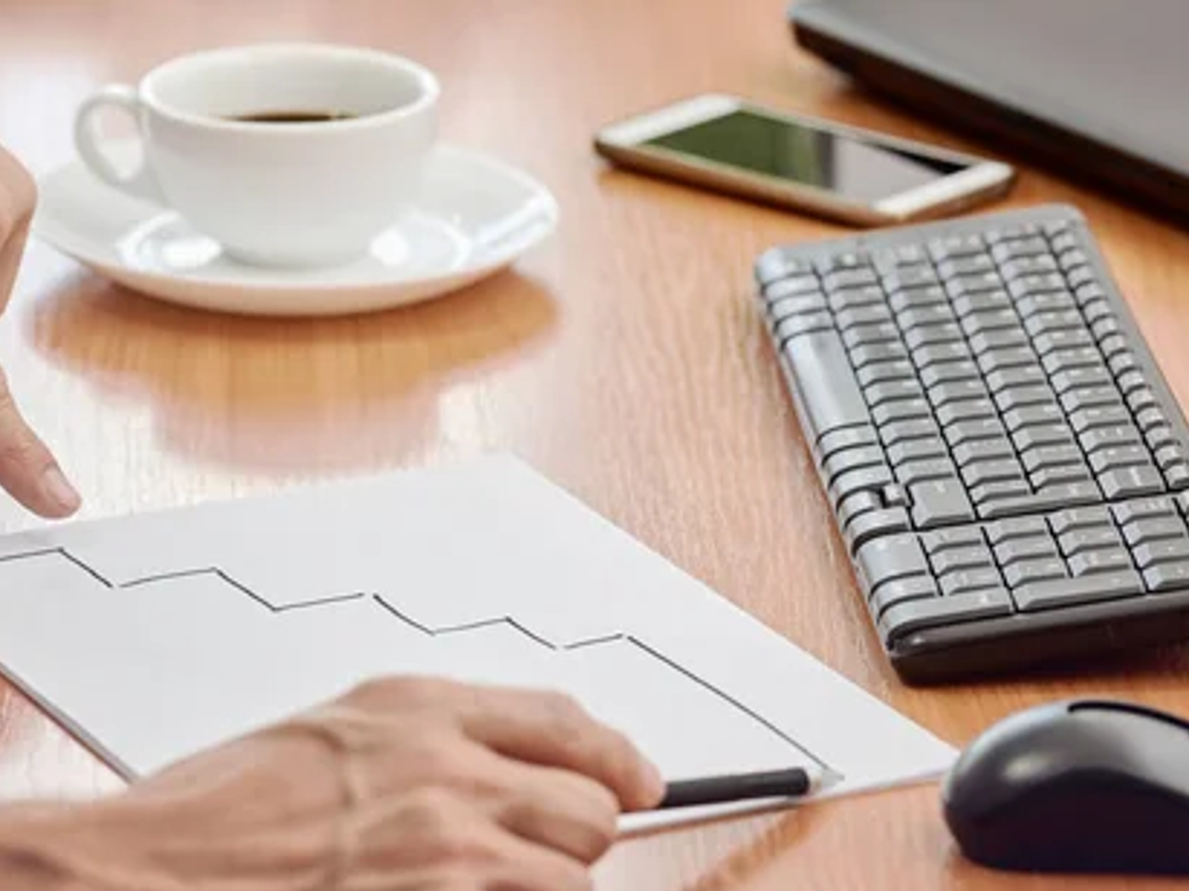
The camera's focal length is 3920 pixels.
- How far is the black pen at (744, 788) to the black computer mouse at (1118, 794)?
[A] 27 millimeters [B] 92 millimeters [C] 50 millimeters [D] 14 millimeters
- B
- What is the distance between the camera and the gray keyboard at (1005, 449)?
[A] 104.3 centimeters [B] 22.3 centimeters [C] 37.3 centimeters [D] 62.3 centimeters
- A
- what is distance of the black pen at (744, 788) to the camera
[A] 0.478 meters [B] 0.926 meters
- B
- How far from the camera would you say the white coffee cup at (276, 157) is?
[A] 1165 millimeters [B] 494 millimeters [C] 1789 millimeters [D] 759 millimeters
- A
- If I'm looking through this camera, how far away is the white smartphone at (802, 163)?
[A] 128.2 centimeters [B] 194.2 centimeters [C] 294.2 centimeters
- A
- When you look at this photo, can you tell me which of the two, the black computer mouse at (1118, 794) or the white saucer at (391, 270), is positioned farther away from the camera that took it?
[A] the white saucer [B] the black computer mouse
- A
